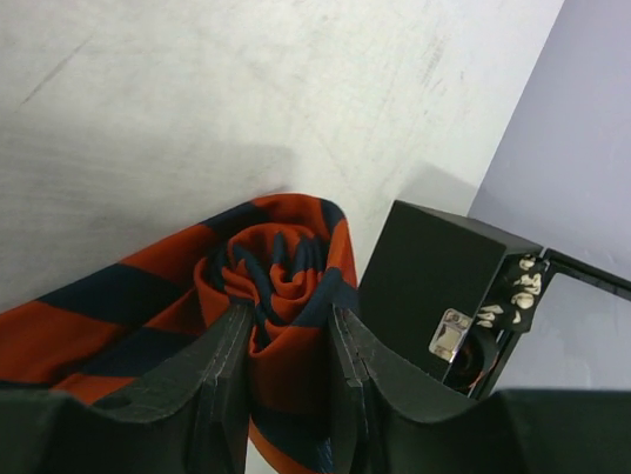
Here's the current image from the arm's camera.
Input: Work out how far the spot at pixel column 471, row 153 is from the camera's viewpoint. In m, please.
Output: 0.409 m
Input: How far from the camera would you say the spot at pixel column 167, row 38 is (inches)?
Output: 5.0 in
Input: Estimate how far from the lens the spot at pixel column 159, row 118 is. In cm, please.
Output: 13.4 cm
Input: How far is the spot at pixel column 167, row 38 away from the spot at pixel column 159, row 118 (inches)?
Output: 0.9 in
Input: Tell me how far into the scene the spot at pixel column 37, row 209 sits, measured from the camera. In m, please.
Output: 0.115 m
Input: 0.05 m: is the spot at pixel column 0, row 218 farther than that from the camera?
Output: yep
